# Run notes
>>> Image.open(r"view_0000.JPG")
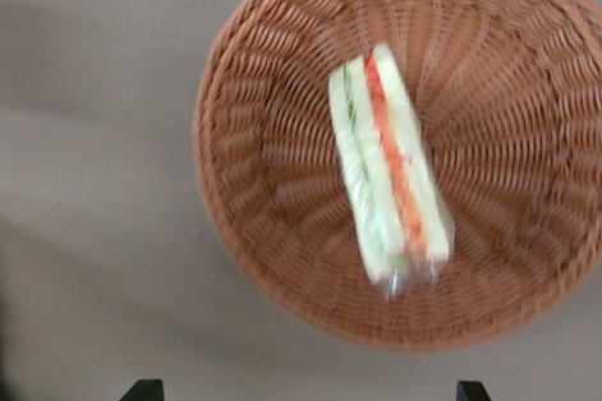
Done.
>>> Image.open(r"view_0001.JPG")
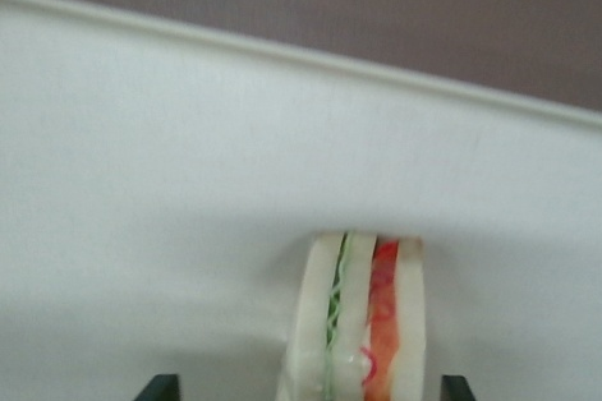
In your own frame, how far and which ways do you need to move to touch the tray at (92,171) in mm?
left by 97 millimeters / up by 68 millimeters / forward by 58 millimeters
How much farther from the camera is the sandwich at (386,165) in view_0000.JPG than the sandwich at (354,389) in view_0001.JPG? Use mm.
129 millimeters
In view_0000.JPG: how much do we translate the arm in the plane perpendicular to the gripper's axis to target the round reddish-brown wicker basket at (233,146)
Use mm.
left by 73 millimeters / up by 78 millimeters
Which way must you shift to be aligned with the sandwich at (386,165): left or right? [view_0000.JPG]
right
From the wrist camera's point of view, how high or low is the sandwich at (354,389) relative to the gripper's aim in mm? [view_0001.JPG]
down by 2 millimeters
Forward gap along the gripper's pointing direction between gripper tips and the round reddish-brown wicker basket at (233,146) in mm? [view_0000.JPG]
217 millimeters
